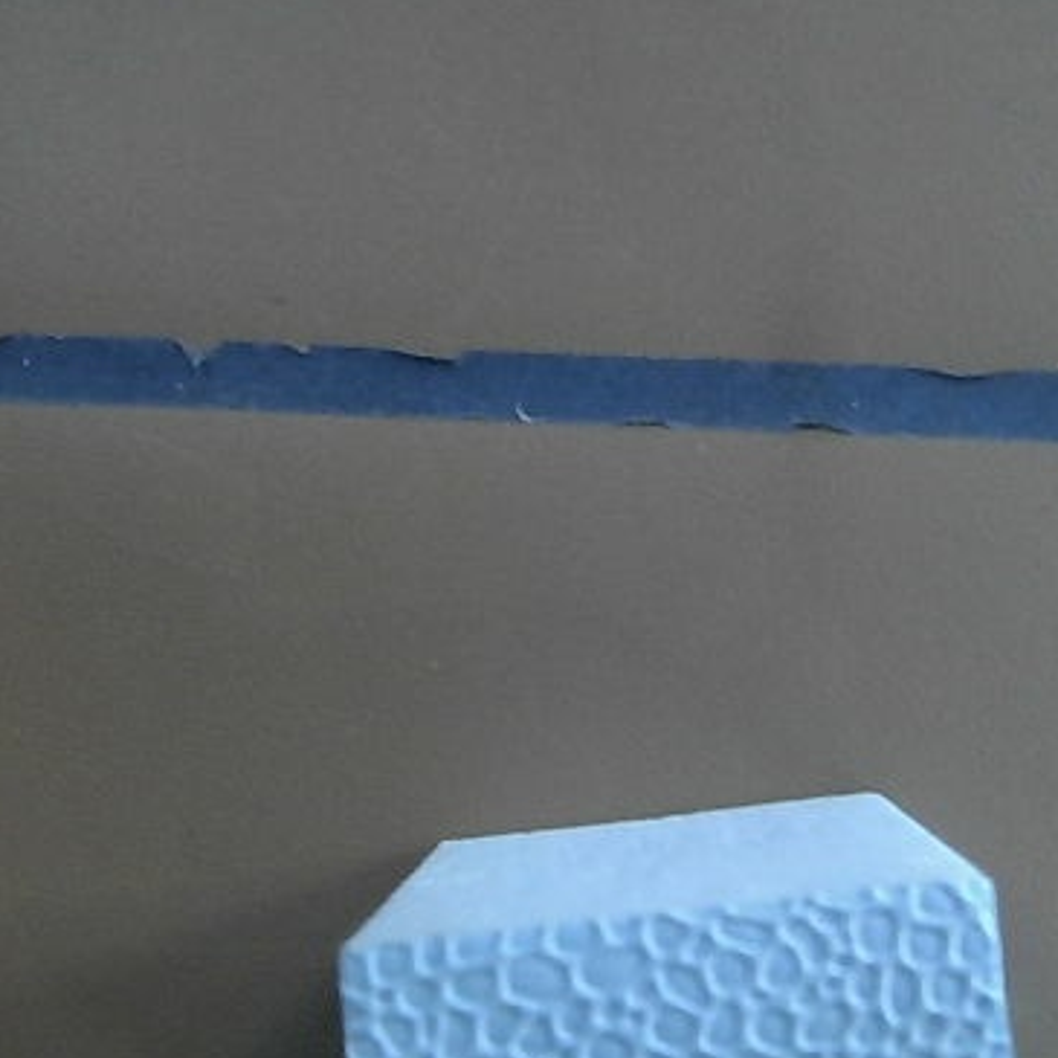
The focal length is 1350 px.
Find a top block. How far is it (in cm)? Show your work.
Position in the image: (734, 1010)
Edge pixels: (346, 1004), (1004, 1004)
Span in the image = 1004 - 346 = 658 px
True span ≈ 5.8 cm
Depth = focal length × true span / span in the image = 1350 × 5.8 / 658 = 11.9 cm
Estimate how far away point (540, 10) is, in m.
0.191
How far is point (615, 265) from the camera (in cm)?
18.8
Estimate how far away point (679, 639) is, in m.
0.184
